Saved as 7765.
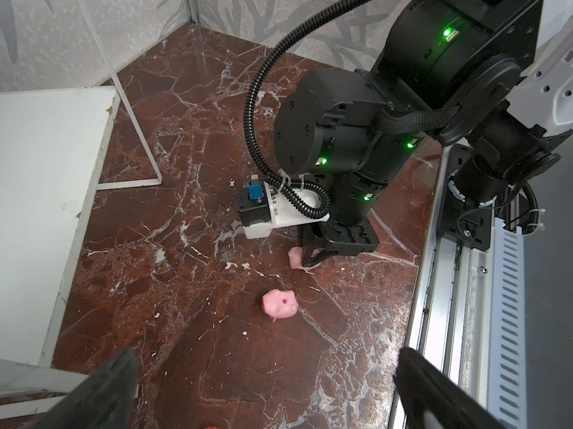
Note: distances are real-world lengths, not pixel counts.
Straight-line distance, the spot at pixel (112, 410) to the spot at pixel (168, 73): 66.6 centimeters.
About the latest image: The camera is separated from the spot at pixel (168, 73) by 59.4 centimeters.
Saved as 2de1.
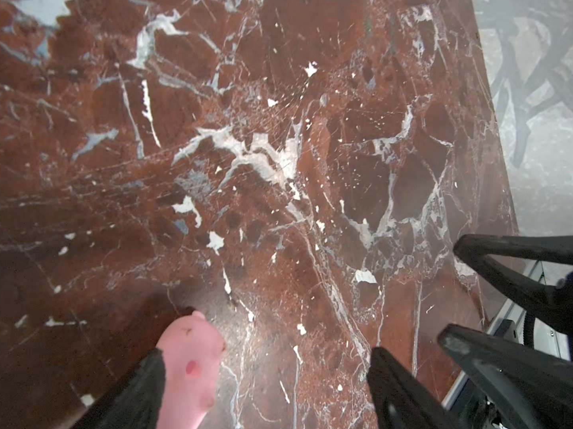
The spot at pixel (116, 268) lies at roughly 11.6 centimeters from the camera.
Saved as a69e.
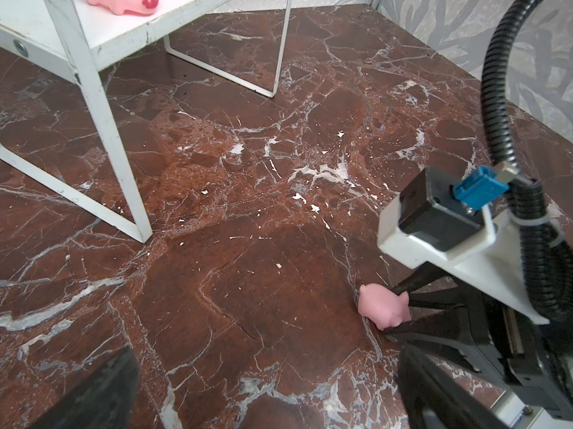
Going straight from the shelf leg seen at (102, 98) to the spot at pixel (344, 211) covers 25.3 centimeters.
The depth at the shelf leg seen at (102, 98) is 13.9 centimeters.
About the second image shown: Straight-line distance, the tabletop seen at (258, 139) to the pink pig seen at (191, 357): 11.9 centimeters.
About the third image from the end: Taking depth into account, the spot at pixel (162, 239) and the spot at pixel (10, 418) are 23.4 centimeters apart.
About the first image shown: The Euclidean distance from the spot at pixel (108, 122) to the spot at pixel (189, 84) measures 35.5 centimeters.
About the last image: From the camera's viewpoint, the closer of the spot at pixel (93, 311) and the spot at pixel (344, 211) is the spot at pixel (93, 311).
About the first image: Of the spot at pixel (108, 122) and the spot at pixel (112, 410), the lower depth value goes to the spot at pixel (112, 410).
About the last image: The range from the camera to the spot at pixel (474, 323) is 17.0 centimeters.
